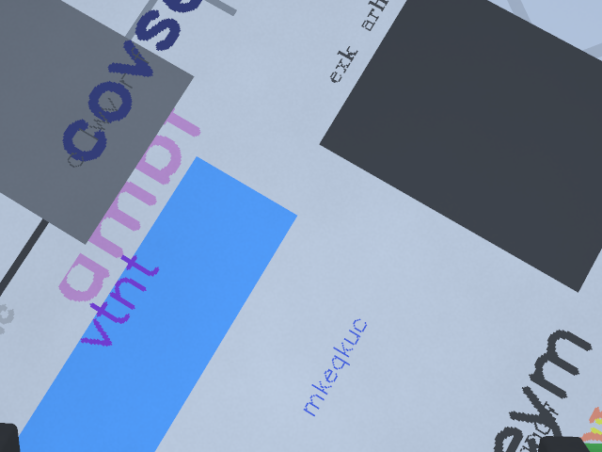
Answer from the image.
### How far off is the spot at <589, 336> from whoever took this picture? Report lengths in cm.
Approximately 15.9 centimeters.

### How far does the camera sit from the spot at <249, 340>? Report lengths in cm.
Approximately 15.9 centimeters.

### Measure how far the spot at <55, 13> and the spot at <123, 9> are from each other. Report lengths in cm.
Approximately 1.8 centimeters.

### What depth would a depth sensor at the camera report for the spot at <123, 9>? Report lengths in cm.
Approximately 17.2 centimeters.

